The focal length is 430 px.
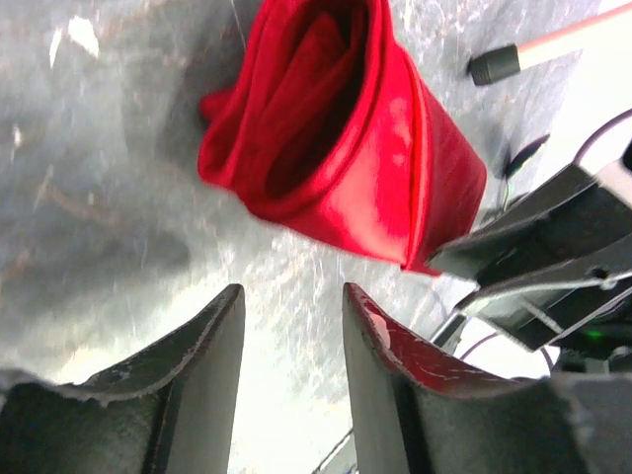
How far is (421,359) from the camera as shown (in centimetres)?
8.3

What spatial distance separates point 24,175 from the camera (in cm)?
9.3

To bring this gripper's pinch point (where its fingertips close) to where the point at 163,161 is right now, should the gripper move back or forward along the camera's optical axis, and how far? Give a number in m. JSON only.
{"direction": "back", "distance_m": 0.029}

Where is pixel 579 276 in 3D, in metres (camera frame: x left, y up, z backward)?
(-0.146, -0.022, -0.242)

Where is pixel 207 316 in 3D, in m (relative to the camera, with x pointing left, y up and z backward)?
(0.028, -0.020, -0.108)

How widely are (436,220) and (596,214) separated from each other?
108 mm

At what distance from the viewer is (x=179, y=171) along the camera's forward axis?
0.126m

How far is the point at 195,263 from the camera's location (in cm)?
14.7

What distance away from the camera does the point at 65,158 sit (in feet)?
0.323

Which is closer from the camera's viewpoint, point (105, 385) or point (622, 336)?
point (105, 385)

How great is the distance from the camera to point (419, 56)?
211 mm

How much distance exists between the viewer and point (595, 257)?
0.247 meters

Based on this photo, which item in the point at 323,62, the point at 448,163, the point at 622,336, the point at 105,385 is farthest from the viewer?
the point at 622,336

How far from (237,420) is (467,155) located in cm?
19.9

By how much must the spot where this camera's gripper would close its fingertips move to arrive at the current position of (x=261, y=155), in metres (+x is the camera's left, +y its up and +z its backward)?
(0.007, 0.041, 0.032)

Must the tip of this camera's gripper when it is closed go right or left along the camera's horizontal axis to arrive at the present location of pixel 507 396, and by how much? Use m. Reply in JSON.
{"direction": "right", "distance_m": 0.026}

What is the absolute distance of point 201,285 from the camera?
0.154 meters

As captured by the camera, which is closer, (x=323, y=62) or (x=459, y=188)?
(x=323, y=62)

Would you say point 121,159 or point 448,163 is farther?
point 448,163

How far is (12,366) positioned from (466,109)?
285mm

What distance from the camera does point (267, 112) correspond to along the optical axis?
114 mm

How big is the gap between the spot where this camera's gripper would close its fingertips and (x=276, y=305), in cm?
5.3

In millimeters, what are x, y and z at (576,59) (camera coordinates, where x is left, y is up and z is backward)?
(-303, 207, -508)

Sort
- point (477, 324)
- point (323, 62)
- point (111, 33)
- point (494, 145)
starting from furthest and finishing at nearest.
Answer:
1. point (477, 324)
2. point (494, 145)
3. point (323, 62)
4. point (111, 33)

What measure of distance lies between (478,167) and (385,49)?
19.5cm

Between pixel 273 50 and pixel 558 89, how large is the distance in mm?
492

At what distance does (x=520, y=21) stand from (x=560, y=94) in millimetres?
253
